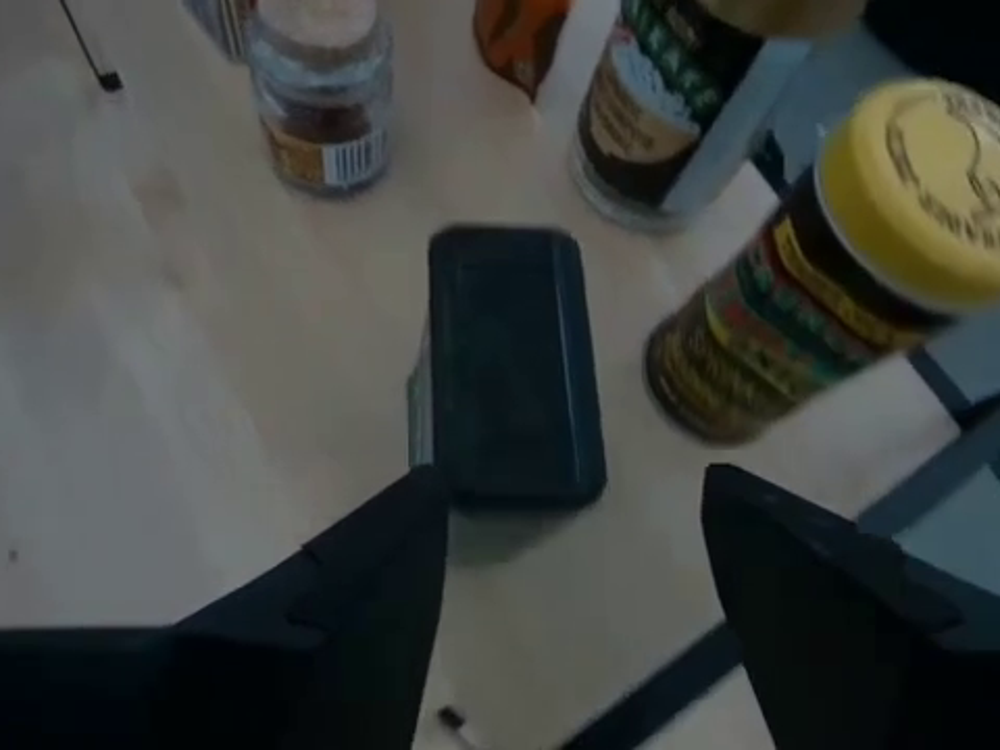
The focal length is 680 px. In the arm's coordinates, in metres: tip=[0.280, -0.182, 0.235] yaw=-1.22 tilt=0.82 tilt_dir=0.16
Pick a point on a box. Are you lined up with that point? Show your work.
Box: pixel (509, 396)
Spot straight below the gripper: (572, 503)
Error right in the picture: about -0.011 m
Error up in the picture: about 0.018 m
Picture right, in the arm's axes = (cos(yaw), sin(yaw)) = (cos(-1.22), sin(-1.22)) = (0.344, -0.939)
Picture up, in the arm's axes = (-sin(yaw), cos(yaw)) = (0.939, 0.344)
Move = error right * picture right + error up * picture up = -0.011 * (0.344, -0.939) + 0.018 * (0.939, 0.344) = (0.013, 0.017) m
Target = tip + move = (0.280, -0.182) + (0.013, 0.017) = (0.293, -0.165) m
Length of the move = sqrt(0.013^2 + 0.017^2) = 0.021 m
Lined up (within 0.02 m)? 0.021 >= 0.02, so no
